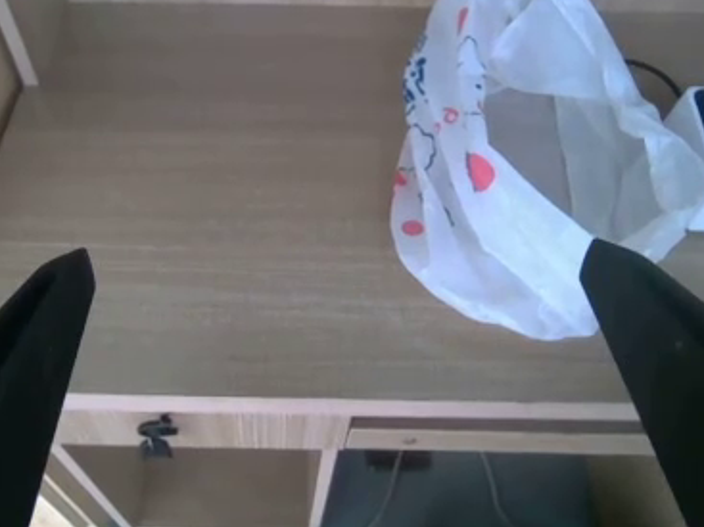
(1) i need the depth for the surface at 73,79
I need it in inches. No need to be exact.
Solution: 23 in
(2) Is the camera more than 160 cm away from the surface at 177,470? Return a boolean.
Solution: false
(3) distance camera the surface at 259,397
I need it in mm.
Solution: 425 mm
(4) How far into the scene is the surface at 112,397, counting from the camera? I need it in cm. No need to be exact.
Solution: 41 cm
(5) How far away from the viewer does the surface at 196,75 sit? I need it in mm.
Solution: 618 mm
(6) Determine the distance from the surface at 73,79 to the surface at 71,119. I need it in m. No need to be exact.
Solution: 0.06 m
